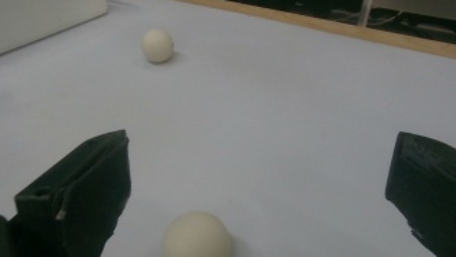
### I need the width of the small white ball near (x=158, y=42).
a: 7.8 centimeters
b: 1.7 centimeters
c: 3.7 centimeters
c

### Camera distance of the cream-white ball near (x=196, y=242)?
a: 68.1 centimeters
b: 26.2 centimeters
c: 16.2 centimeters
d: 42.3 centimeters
c

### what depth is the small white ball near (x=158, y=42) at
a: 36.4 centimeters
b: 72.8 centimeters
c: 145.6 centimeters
a

